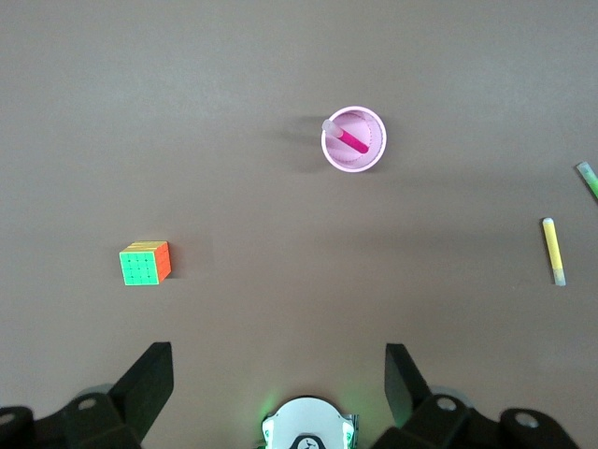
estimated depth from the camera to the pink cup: 22 in
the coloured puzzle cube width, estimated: 3 in
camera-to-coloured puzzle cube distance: 23 in
